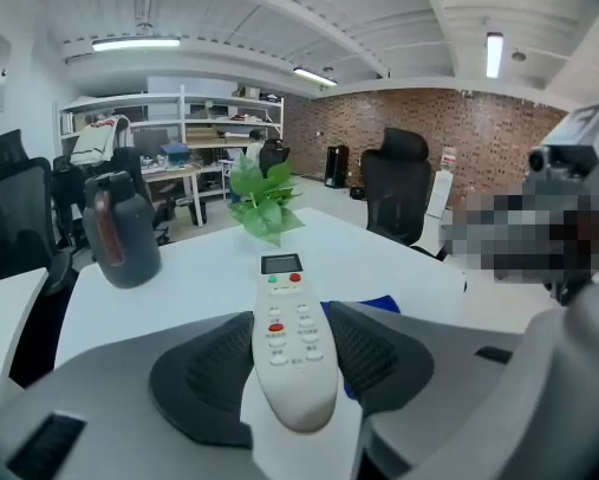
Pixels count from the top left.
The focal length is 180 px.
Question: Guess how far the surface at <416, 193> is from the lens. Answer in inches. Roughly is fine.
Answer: 38 inches

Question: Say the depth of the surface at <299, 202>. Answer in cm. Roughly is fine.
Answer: 330 centimetres

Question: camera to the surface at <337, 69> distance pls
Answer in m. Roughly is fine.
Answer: 2.91 metres

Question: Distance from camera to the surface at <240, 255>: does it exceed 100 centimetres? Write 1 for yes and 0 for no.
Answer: 0

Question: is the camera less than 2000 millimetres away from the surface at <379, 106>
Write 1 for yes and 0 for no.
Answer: 0

